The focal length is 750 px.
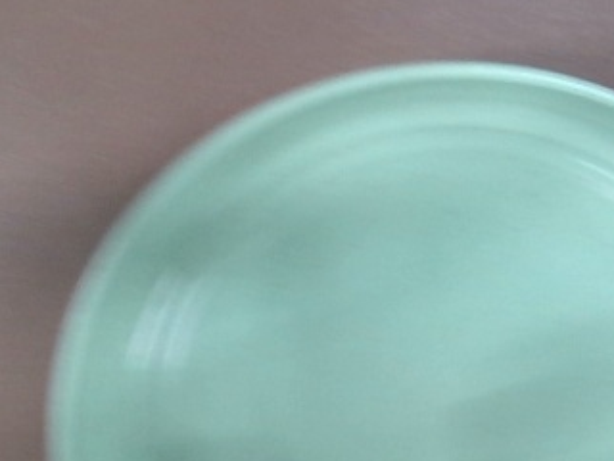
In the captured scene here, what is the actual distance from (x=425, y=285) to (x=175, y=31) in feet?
0.287

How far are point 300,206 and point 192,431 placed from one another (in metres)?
0.069

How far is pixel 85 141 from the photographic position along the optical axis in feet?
0.665

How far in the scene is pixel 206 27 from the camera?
19.2cm

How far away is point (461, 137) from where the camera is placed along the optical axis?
176mm

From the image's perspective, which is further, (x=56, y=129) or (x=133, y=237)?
(x=56, y=129)

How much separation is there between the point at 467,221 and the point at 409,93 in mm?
38

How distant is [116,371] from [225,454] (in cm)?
3.8

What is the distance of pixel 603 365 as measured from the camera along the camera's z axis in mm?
183

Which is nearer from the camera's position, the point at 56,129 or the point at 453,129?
the point at 453,129

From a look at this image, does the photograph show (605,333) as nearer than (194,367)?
Yes

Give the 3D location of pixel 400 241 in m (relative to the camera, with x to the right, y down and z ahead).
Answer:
(0.024, 0.003, 0.188)

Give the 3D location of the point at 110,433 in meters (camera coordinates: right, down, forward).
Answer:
(-0.050, 0.053, 0.199)

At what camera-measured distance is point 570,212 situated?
0.177 metres

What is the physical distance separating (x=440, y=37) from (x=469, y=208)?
0.042 metres

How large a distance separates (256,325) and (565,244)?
3.25 inches

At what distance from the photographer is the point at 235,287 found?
19.7 cm

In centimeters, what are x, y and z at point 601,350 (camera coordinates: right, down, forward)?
(7.6, 3.1, 18.2)

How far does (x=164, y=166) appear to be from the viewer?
0.200 meters

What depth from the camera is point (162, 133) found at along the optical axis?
7.82 inches

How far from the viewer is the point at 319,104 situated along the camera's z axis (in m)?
0.167
